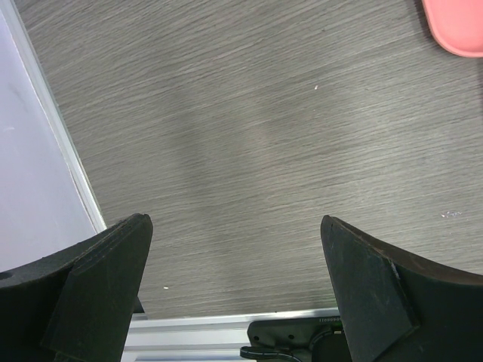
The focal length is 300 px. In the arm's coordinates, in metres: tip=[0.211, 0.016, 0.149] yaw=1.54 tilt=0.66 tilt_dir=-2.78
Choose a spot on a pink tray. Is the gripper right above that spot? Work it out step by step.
Pink tray: at (455, 20)
Spot straight below the gripper: (278, 164)
Error right in the image: about 0.123 m
Error up in the image: about 0.113 m
Image right, in the arm's axes = (cos(yaw), sin(yaw)) = (cos(1.54), sin(1.54)) = (0.031, 1.000)
Image up, in the arm's axes = (-sin(yaw), cos(yaw)) = (-1.000, 0.031)
Move = error right * image right + error up * image up = 0.123 * (0.031, 1.000) + 0.113 * (-1.000, 0.031) = (-0.109, 0.127) m
Goal = tip + move = (0.211, 0.016) + (-0.109, 0.127) = (0.102, 0.143) m
Distance to move = sqrt((-0.109)^2 + 0.127^2) = 0.167 m
Lined up (within 0.02 m)? 0.167 >= 0.02, so no
